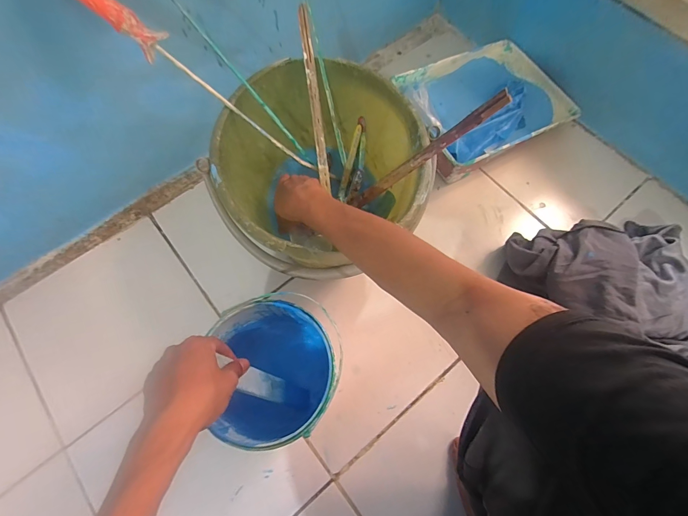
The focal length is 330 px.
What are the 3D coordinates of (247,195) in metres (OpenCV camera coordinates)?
(-0.158, -0.101, 0.542)

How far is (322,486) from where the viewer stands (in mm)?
525

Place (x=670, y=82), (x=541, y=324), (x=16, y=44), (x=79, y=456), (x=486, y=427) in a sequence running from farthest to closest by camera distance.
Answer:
(x=670, y=82) > (x=79, y=456) > (x=16, y=44) > (x=486, y=427) > (x=541, y=324)

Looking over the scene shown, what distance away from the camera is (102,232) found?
26.84 inches

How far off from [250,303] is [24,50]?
0.445 m

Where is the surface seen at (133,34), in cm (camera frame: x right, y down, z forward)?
(-25.6, -27.2, 40.4)

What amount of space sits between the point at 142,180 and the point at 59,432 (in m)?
0.479

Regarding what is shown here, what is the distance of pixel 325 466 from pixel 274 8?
2.604 feet

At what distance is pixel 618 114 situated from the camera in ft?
2.753

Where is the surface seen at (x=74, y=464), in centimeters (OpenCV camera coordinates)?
(-43.6, 33.4, 53.7)

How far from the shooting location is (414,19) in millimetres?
845

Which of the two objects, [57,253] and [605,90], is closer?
[57,253]

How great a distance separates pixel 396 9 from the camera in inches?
31.00

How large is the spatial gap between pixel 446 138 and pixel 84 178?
0.650 m

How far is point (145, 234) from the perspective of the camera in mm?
670

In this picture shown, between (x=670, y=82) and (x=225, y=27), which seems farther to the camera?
(x=670, y=82)

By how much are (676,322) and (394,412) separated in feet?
1.596

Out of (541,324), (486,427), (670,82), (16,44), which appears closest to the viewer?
(541,324)

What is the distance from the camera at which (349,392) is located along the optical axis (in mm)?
575

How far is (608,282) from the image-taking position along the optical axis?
0.527 metres

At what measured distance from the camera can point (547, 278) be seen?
1.863 feet

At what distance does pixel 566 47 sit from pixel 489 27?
185 mm

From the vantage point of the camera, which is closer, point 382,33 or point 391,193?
point 391,193
